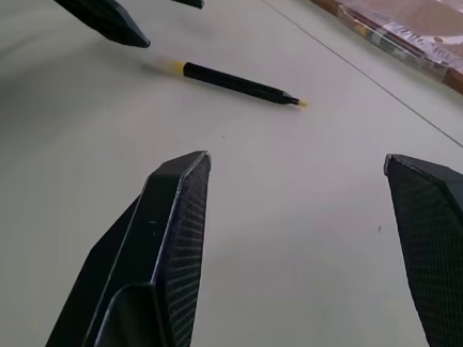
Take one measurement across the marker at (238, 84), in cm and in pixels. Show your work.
Physical size ≈ 14.6 cm
Edges: (152, 59), (306, 104)
Apparent size = √((306 − 152)² + (104 − 59)²) = 160 px
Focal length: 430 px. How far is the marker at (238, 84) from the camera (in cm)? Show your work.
Depth = focal length × physical size / apparent size = 430 × 14.6 / 160 = 39.2 cm
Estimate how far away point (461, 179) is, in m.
0.076
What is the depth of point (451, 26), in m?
0.434
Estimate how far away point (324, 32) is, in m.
0.434
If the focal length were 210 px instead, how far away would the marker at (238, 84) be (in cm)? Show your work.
Depth = focal length × physical size / apparent size = 210 × 14.6 / 160 = 19.2 cm
